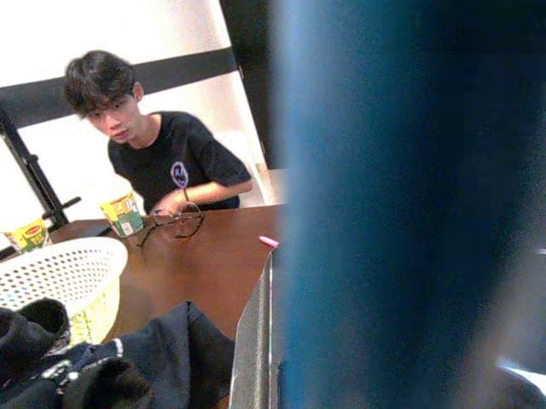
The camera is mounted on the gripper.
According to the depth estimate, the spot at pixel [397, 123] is 61 millimetres from the camera.
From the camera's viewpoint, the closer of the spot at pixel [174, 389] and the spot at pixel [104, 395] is the spot at pixel [104, 395].
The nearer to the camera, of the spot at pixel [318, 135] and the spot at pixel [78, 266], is the spot at pixel [318, 135].
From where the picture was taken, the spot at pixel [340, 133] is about 62 millimetres away.
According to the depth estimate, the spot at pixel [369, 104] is 61 millimetres from the camera.
